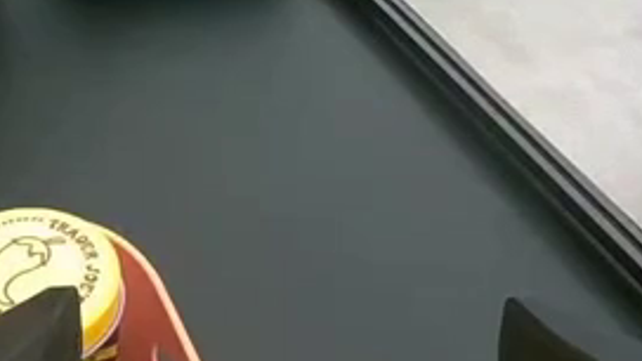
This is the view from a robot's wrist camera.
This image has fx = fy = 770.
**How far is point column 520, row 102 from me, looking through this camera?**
213.4 centimeters

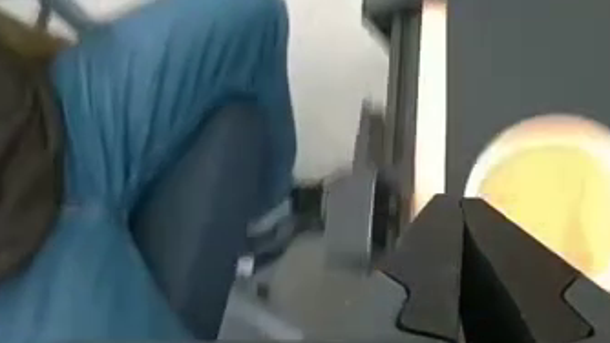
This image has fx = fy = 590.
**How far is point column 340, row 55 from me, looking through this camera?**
136.3 centimeters

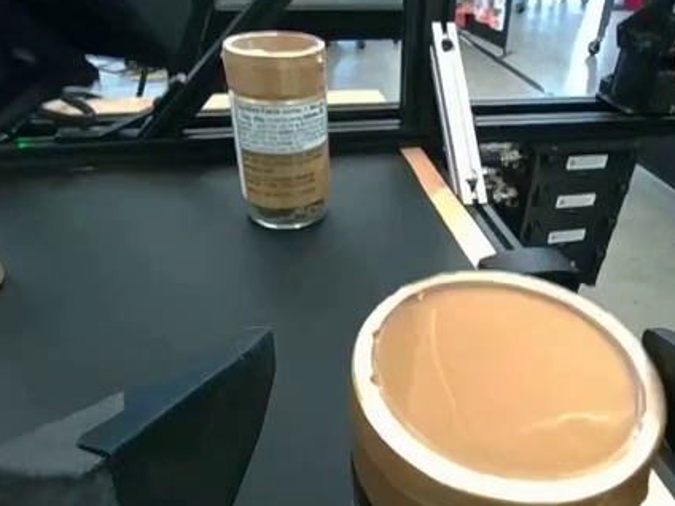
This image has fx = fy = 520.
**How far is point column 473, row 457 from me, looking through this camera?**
7.8 centimeters

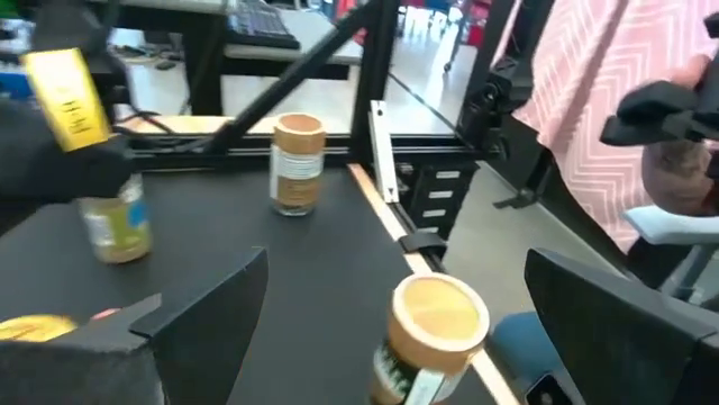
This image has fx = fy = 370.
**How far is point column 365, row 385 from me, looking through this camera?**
28.8 centimeters

